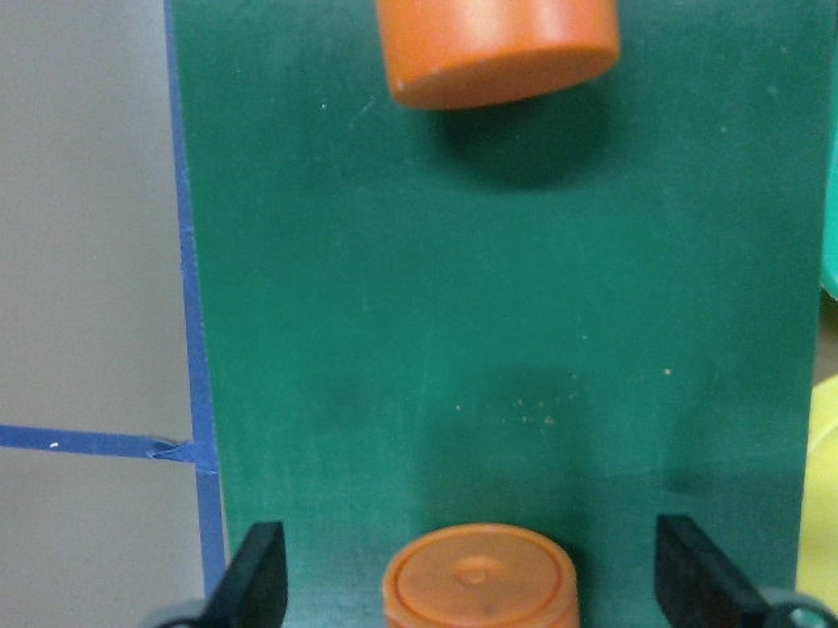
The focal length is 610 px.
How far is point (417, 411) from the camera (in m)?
0.153
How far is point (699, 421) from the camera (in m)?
0.145
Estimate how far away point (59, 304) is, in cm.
24.3
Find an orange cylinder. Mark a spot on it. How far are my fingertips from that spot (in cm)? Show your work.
Where the fingertips would meet: at (467, 537), depth ~ 16.0 cm
Orange cylinder: at (455, 52), depth ~ 10.5 cm
Forward = object depth - fingertip depth = 10.5 - 16.0 = -5.5 cm
Right of the fingertips ~ -0.6 cm
Down from the fingertips ~ -10.5 cm
Straight-line distance = sqrt(forward**2 + right**2 + down**2) = sqrt((-5.5)**2 + (-0.6)**2 + (-10.5)**2) = 11.9 cm
